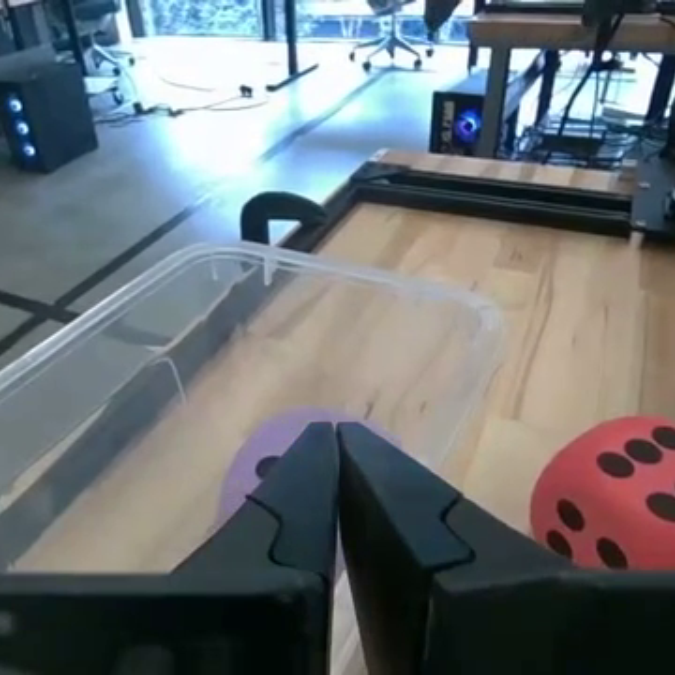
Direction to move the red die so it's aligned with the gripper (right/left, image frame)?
left
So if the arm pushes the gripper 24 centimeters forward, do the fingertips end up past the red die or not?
yes
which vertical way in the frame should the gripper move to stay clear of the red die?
up
